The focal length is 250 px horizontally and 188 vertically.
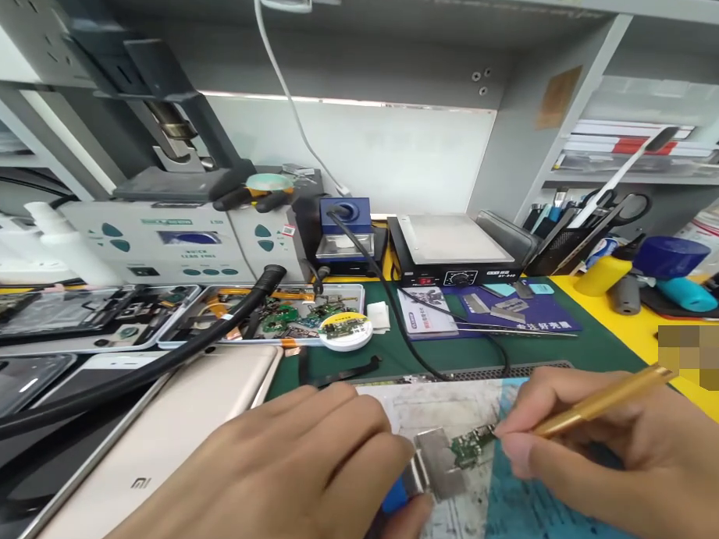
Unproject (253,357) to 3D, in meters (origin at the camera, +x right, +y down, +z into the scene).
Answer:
(-0.089, 0.101, 0.236)

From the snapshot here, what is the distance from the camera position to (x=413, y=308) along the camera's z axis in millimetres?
280

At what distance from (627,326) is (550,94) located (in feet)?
1.190

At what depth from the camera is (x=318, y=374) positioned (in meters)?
0.227

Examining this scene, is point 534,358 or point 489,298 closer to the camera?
point 534,358

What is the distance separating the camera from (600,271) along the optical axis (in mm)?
267

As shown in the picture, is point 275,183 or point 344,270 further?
point 344,270

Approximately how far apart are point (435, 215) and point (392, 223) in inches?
3.05

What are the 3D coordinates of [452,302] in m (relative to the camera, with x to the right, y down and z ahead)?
(0.114, 0.053, 0.289)

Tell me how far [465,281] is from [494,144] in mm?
314

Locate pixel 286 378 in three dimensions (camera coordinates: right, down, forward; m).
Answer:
(-0.060, 0.123, 0.228)

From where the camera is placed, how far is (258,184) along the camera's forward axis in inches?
10.82

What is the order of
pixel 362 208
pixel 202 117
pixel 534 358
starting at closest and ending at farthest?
1. pixel 534 358
2. pixel 202 117
3. pixel 362 208

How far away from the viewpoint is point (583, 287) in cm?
29.3

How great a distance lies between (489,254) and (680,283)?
24.5 cm

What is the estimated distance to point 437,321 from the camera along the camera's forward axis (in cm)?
26.1

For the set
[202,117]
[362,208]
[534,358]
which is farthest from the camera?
[362,208]

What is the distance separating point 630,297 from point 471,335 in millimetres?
218

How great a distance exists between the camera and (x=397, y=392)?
0.173 meters

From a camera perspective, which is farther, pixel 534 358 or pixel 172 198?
pixel 172 198

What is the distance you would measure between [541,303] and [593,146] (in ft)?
0.824

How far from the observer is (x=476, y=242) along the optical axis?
319mm

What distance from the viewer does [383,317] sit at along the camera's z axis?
27.2 centimetres
